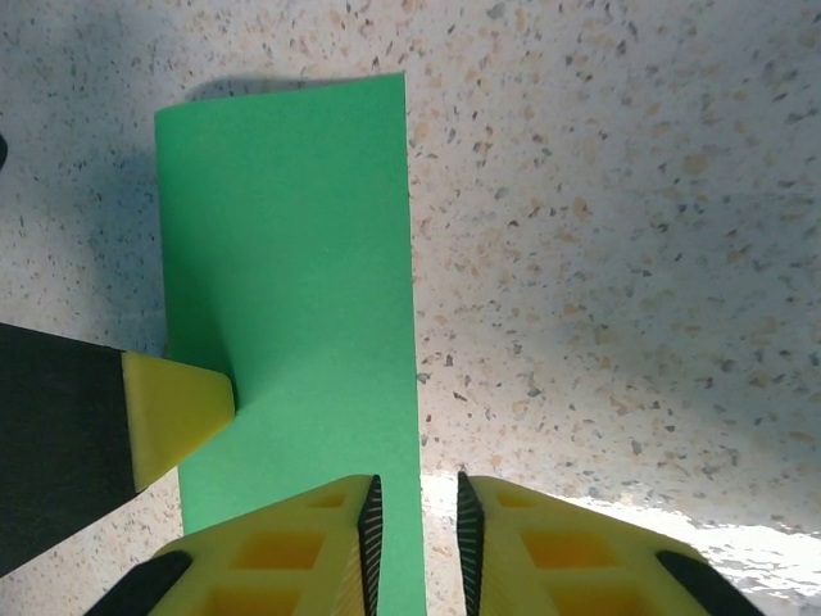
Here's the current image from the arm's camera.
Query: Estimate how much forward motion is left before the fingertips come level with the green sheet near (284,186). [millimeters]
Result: The green sheet near (284,186) lies ahead of the gripper tips, along the gripper axis, by 92 millimetres.
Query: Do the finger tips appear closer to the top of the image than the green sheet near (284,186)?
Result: No.
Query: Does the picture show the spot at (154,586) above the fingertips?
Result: No.
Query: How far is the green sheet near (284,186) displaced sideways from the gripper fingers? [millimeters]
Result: The lateral offset of the green sheet near (284,186) from the gripper fingertips is 43 millimetres left.
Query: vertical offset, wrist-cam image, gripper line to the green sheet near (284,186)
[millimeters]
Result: The up/down offset of the green sheet near (284,186) from the tool axis, in the gripper's frame, is 38 millimetres up.
